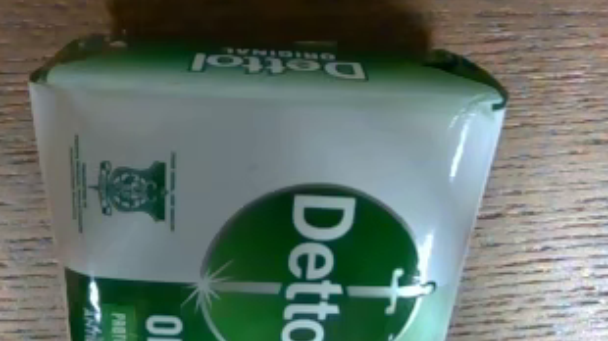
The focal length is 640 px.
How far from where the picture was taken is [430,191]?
0.08 meters

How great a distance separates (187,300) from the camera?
0.259ft

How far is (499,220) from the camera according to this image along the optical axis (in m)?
0.11

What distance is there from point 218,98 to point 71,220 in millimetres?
24

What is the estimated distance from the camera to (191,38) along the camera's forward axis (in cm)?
9.4

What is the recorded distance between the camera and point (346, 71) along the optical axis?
7.7 cm

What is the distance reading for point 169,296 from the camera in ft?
0.26

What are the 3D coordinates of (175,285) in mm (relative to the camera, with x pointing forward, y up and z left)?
(78, -14, 16)

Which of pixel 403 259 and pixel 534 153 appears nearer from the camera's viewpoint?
pixel 403 259

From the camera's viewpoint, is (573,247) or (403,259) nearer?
(403,259)

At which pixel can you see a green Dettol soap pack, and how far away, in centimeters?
[263, 304], 8.0 centimeters

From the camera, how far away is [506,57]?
9.8 cm

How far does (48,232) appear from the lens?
0.355 ft

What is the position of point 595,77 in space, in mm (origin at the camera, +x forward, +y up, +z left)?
(100, 14, -45)

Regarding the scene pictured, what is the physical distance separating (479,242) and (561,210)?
1.5cm

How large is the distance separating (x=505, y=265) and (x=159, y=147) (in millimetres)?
70

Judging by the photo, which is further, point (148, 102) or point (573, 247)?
point (573, 247)

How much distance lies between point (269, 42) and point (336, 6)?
1.1 centimetres
